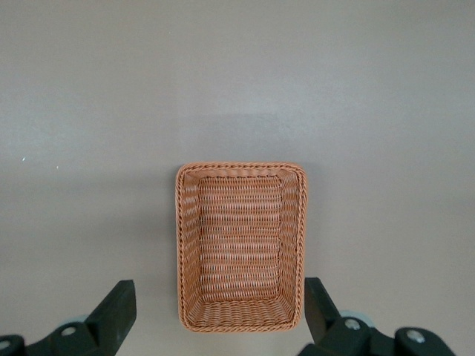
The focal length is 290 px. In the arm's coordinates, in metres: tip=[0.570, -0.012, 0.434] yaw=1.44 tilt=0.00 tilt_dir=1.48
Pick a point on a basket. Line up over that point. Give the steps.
Basket: at (241, 211)
Spot straight below the gripper: (231, 184)
Error right in the picture ≈ 0.019 m
Error up in the picture ≈ -0.055 m
Picture right, in the arm's axes = (cos(yaw), sin(yaw)) = (cos(1.44), sin(1.44)) = (0.130, 0.991)
Picture up, in the arm's axes = (-sin(yaw), cos(yaw)) = (-0.991, 0.130)
Move = error right · picture right + error up · picture up = 0.019 · (0.130, 0.991) + (-0.055) · (-0.991, 0.130) = (0.057, 0.012) m
New position = tip + move = (0.570, -0.012) + (0.057, 0.012) = (0.627, 0.000) m
Length of the move = √(0.057² + 0.012²) = 0.058 m
Lined up before the move (within 0.02 m)? 0.058 ≥ 0.02, so no
